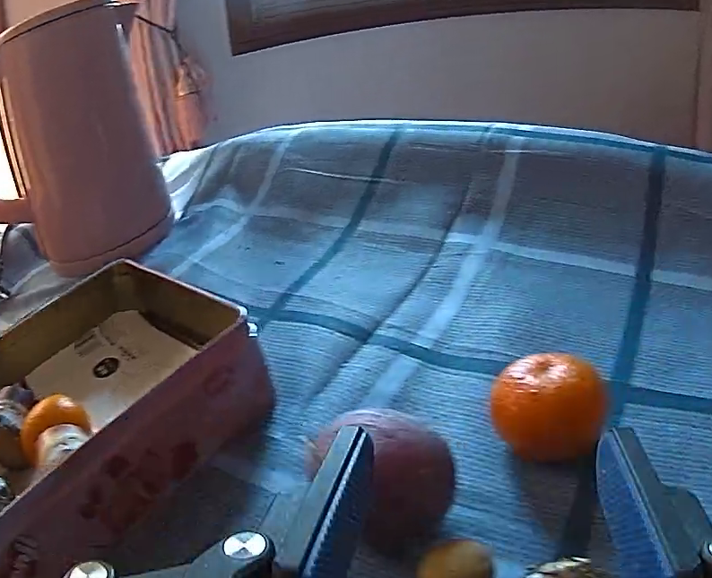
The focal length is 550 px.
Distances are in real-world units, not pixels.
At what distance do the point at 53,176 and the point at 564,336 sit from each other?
0.428 meters

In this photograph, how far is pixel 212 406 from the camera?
23.9 centimetres

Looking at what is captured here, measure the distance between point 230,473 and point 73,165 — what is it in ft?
1.081

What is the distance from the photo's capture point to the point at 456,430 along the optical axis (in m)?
0.232

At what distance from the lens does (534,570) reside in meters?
0.151

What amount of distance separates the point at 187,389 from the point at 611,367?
19.6 cm

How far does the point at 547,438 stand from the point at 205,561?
0.152 m

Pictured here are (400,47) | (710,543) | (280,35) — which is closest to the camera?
(710,543)

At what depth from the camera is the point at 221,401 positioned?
244mm

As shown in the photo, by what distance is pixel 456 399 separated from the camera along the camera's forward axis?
0.818 ft

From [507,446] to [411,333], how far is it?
9.7 cm

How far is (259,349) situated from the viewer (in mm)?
258

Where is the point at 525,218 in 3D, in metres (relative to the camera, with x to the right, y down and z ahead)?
(0.113, -0.048, 0.354)

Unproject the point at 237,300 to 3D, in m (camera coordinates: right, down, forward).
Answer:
(-0.080, 0.008, 0.364)

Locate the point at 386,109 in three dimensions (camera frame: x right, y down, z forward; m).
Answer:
(0.066, -0.456, 1.357)

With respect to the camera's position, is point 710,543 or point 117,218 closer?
point 710,543

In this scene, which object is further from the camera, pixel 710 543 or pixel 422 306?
pixel 422 306

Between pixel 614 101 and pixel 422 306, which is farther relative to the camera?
pixel 614 101

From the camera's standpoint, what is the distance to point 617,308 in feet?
0.917

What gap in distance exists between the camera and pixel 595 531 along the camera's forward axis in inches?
6.75

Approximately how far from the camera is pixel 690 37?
5.851ft

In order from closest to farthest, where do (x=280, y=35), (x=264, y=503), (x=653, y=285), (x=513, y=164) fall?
(x=264, y=503)
(x=653, y=285)
(x=513, y=164)
(x=280, y=35)

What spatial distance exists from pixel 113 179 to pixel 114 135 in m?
0.038
